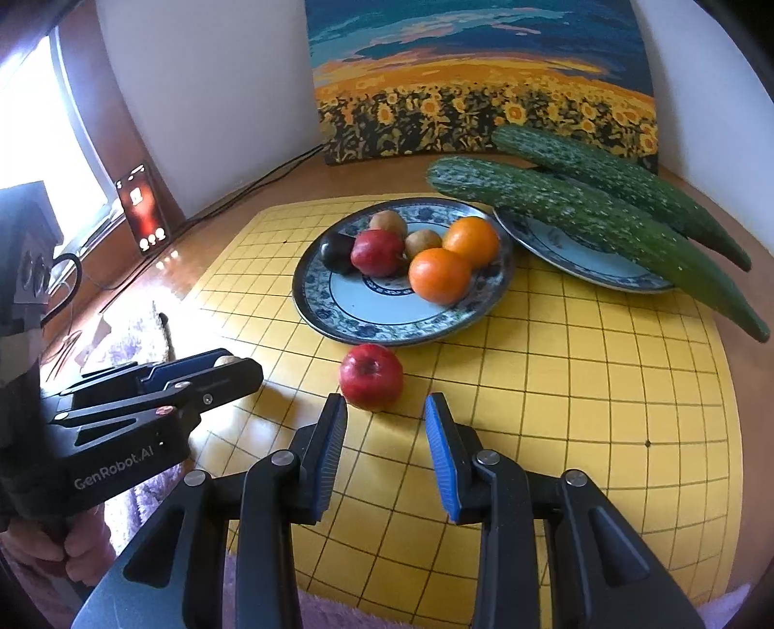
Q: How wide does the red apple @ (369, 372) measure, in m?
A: 0.027 meters
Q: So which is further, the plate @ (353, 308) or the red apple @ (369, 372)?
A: Probably the plate.
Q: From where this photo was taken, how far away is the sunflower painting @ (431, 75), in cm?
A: It's about 28.0 centimeters away.
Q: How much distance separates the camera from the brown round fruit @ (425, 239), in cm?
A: Depth: 17.6 centimeters.
